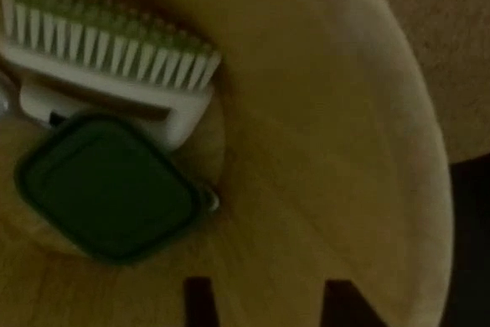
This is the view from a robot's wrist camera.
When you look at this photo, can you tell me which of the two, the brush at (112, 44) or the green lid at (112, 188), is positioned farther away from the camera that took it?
The green lid.
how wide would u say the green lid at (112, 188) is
Approximately 9cm.
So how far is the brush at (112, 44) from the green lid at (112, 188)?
Approximately 8cm.
